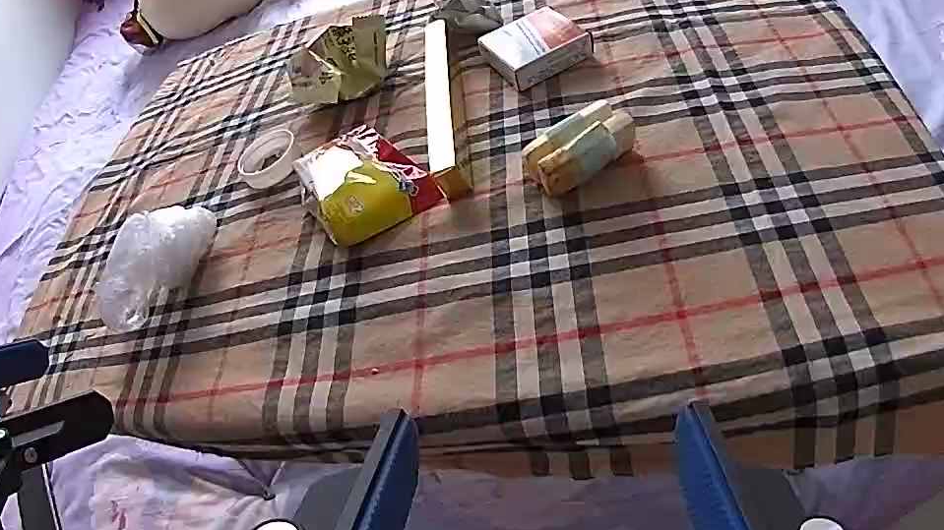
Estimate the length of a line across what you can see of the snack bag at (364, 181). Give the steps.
Physical size ≈ 5.7 cm
Opposite edges: (309, 210), (410, 158)
Size in the image = sqrt((410 - 309)^2 + (210 - 158)^2) = 114 px
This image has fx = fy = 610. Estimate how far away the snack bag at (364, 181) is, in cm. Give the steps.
Depth = focal length * physical size / size in the image = 610 * 5.7 / 114 = 30.5 cm
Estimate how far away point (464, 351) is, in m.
0.23
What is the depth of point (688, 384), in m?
0.20
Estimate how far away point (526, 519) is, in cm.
42.5
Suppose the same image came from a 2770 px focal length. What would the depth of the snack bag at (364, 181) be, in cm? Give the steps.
Depth = focal length * physical size / size in the image = 2770 * 5.7 / 114 = 138.5 cm
